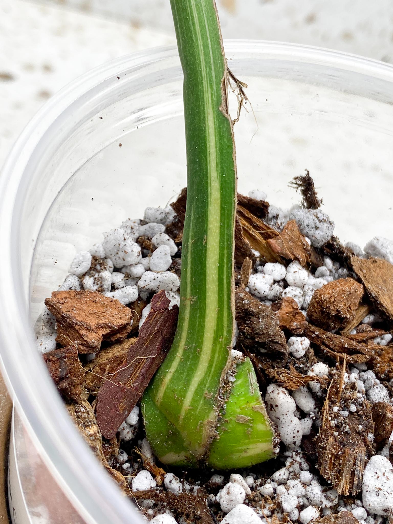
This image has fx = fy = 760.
The real-world length of the white perlite pellet at column 284, row 415 comes to approximately 0.014 meters.
The z-distance from the camera to the brown bark chip at column 137, row 366 is 0.155 meters.
